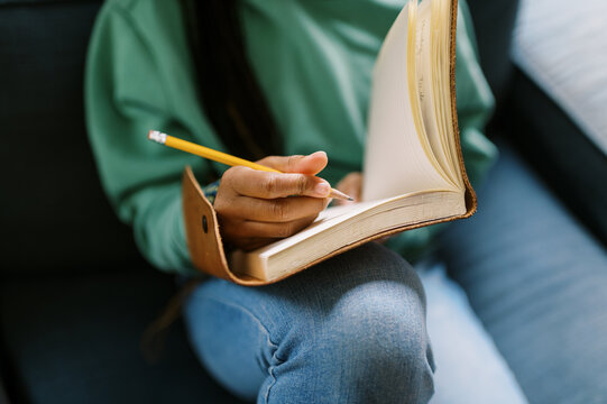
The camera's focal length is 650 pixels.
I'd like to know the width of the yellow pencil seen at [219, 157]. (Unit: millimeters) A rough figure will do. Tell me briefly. I'd put it at 8 mm.
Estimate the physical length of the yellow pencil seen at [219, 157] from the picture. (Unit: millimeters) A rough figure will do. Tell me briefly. close to 175 mm
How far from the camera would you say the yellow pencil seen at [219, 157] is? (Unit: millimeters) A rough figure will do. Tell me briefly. It's 544 mm away.
